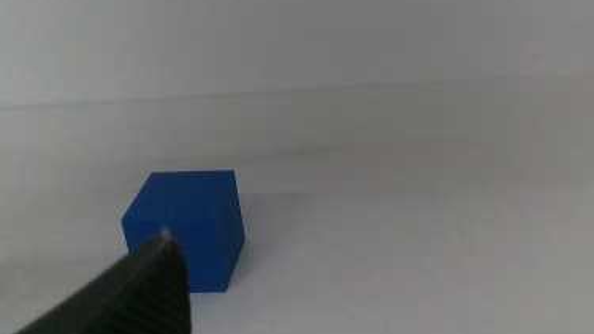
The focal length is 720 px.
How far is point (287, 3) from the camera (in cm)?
63.5
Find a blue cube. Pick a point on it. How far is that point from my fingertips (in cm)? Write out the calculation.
Where the fingertips would meet: pixel (407, 287), depth ≈ 11.9 cm
Blue cube: pixel (186, 203), depth ≈ 40.0 cm
Forward = object depth - fingertip depth = 40.0 - 11.9 = 28.1 cm
Right of the fingertips ≈ -10.8 cm
Down from the fingertips ≈ 2.8 cm
Straight-line distance = √(forward² + right² + down²) = √(28.1² + (-10.8)² + 2.8²) = 30.2 cm
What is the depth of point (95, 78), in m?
0.661
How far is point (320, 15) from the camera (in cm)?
64.0
